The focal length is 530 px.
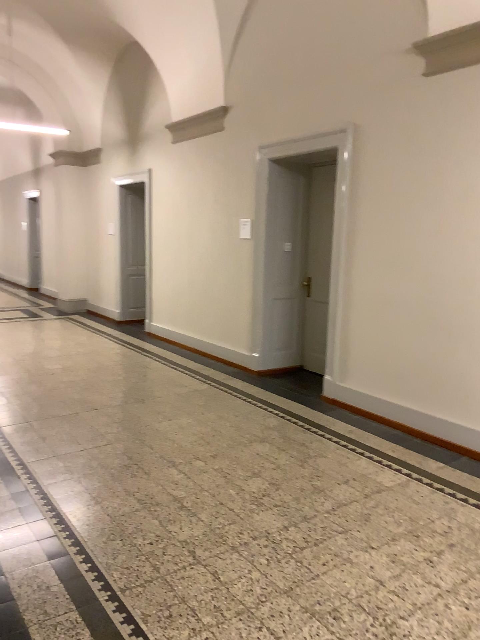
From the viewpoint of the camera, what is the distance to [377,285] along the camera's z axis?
455 centimetres

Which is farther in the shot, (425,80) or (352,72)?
(352,72)

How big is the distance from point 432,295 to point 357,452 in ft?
4.37

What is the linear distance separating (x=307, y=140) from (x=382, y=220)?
1118 millimetres

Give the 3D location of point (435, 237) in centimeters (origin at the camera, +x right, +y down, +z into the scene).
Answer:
(149, -57, 403)

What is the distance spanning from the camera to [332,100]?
4.78 m

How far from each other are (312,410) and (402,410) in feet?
2.68

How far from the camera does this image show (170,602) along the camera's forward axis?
2.26 meters

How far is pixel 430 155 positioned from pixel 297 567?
10.1ft

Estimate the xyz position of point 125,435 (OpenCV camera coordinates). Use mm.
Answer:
(-883, 946, 4105)

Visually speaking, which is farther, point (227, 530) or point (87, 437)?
point (87, 437)

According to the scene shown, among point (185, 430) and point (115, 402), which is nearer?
point (185, 430)

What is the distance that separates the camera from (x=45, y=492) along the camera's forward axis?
3.17 m

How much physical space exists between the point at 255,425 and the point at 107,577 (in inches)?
83.8

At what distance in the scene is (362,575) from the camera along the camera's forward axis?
8.12 feet

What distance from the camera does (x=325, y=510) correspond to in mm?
3057

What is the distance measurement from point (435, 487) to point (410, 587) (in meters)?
1.07

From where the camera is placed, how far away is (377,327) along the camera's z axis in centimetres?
456

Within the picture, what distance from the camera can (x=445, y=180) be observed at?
3.93m

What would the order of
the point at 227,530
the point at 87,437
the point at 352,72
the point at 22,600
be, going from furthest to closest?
1. the point at 352,72
2. the point at 87,437
3. the point at 227,530
4. the point at 22,600

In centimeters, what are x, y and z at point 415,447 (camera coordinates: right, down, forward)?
(133, 101, 399)

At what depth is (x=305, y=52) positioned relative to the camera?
4977mm

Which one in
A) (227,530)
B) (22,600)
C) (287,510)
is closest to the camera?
(22,600)
